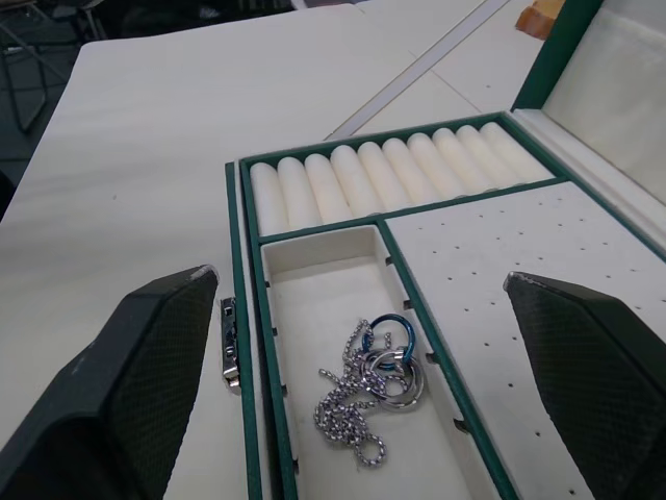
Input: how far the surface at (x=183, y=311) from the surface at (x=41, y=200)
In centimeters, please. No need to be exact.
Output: about 32 centimeters
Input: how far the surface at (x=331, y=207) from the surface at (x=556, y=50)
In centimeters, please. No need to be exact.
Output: about 16 centimeters
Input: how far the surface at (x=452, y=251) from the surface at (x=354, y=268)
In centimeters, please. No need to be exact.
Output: about 4 centimeters
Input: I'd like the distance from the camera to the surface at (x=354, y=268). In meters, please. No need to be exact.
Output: about 0.19 meters
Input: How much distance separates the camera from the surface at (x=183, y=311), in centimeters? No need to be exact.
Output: about 8 centimeters
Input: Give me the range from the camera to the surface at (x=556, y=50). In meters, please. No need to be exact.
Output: about 0.23 meters
